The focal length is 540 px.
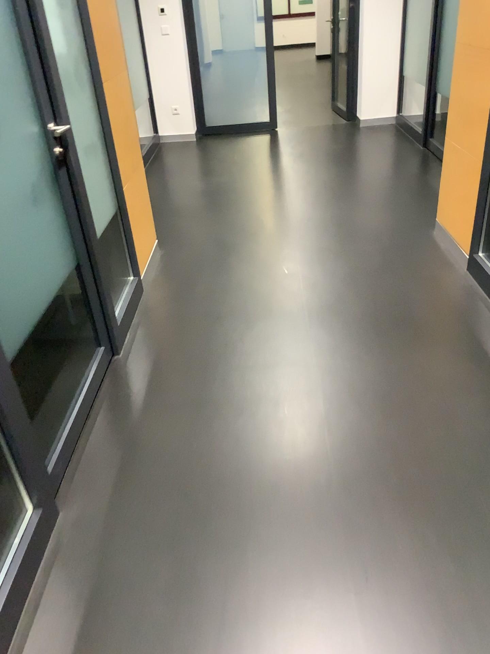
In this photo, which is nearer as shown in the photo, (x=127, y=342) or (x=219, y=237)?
(x=127, y=342)

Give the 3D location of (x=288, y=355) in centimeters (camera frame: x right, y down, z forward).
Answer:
(20, 16, 239)

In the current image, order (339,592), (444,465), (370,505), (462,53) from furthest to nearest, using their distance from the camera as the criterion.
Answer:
(462,53)
(444,465)
(370,505)
(339,592)

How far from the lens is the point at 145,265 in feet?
10.6

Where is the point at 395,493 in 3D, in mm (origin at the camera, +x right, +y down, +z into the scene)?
(475, 541, 1693)

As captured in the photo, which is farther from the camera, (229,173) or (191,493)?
(229,173)

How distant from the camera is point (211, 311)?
279 centimetres

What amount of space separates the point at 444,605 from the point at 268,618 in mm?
449

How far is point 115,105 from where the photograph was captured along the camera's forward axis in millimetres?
2836

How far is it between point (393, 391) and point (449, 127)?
1688 mm

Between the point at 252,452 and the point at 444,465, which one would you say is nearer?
the point at 444,465

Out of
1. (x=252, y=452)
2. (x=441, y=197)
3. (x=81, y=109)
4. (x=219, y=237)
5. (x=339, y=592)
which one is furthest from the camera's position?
(x=219, y=237)

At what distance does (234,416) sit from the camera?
2070 millimetres

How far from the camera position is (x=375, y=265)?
122 inches

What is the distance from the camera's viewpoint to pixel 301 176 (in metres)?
4.62

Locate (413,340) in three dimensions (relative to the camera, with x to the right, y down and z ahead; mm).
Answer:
(757, 89, 2414)

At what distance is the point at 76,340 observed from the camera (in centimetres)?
267

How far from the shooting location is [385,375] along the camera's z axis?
2.21m

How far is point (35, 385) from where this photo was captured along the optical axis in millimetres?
2318

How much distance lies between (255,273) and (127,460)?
4.97 ft

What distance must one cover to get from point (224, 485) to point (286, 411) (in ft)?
1.37

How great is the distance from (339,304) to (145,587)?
1.68 m

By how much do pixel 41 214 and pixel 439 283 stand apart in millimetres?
2004
